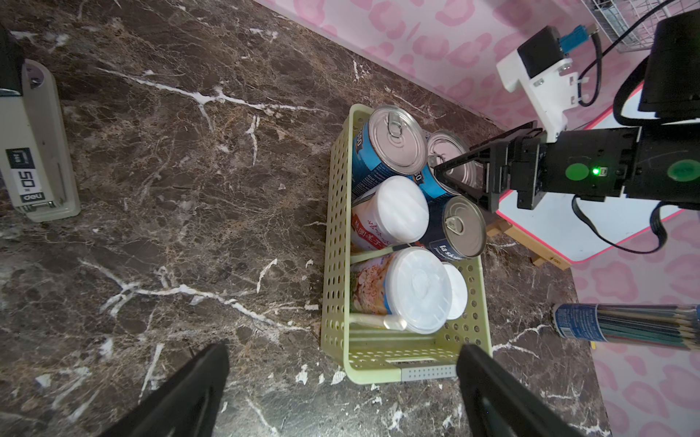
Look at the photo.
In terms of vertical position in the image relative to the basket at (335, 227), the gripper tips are further down.
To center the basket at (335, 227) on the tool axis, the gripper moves 1 centimetre to the left and 6 centimetres down.
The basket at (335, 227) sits 30 centimetres from the camera.
